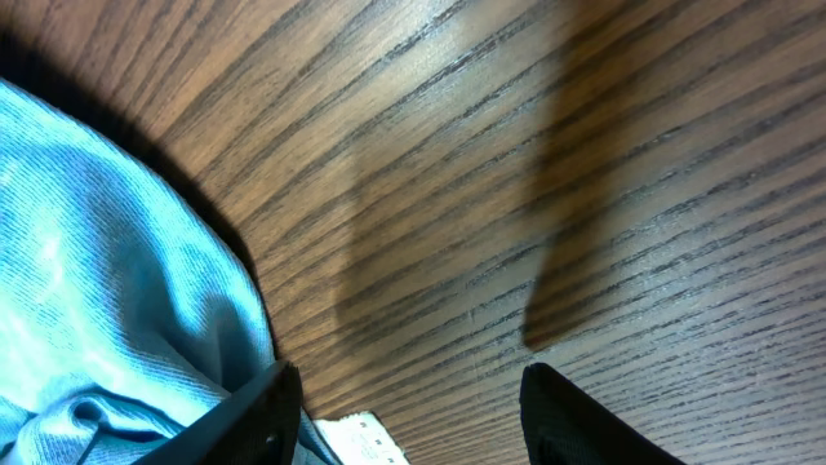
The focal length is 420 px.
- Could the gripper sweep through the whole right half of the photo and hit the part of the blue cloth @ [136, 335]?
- No
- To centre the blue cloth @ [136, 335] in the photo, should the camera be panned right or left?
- Left
